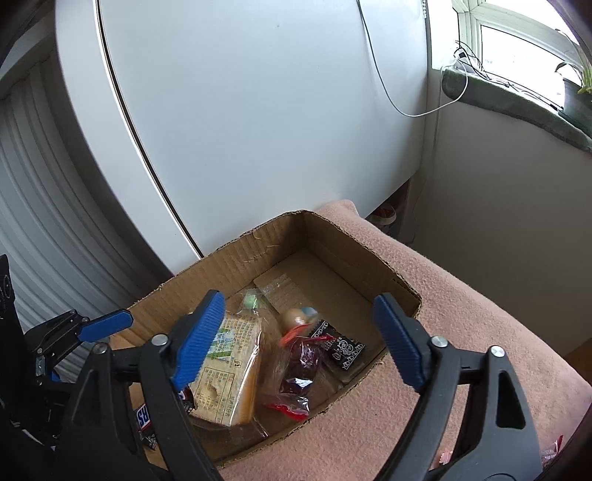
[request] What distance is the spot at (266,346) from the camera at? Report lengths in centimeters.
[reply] 19.6
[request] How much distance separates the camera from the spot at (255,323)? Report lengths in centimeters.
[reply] 19.0
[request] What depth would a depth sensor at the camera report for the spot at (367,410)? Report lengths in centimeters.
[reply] 14.6
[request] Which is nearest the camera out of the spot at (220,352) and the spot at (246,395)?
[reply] spot at (246,395)
